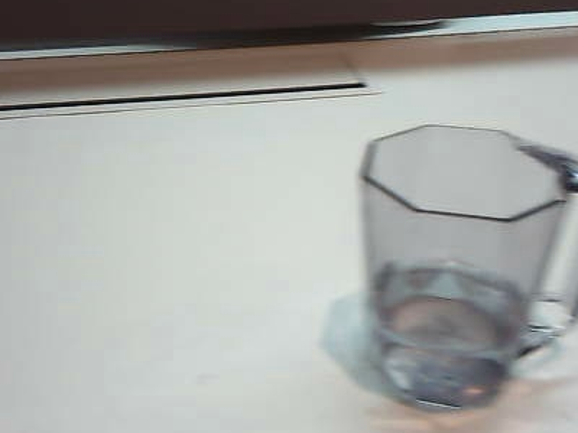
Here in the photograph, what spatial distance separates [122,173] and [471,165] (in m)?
0.273

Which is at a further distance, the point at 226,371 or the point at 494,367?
the point at 226,371

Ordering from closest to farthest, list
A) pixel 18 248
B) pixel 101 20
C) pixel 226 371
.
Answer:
pixel 226 371
pixel 18 248
pixel 101 20

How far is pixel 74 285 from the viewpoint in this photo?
0.366m

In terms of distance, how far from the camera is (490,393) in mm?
284

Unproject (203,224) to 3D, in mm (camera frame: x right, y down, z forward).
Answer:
(-55, 5, 417)

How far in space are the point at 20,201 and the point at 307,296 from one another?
217mm

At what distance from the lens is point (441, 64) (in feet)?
2.186

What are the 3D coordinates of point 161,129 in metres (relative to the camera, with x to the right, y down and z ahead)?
(-0.105, -0.072, 0.542)

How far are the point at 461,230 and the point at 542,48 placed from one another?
1.815ft

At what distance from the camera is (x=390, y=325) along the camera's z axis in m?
0.271

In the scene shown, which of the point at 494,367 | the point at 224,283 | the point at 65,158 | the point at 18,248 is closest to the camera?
the point at 494,367

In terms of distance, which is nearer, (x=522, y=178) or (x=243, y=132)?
(x=522, y=178)

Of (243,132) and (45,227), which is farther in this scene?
(243,132)

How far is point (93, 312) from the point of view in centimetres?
34.6

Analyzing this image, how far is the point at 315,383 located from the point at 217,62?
0.452 m

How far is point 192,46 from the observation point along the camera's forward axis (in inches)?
28.43

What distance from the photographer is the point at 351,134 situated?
0.529 metres

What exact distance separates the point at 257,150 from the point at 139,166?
0.294 feet

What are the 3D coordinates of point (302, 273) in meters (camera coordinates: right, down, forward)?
(0.008, 0.033, 0.372)

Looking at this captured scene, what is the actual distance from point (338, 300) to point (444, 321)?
101 mm

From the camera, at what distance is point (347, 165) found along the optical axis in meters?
0.485

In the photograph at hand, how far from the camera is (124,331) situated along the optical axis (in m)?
0.333
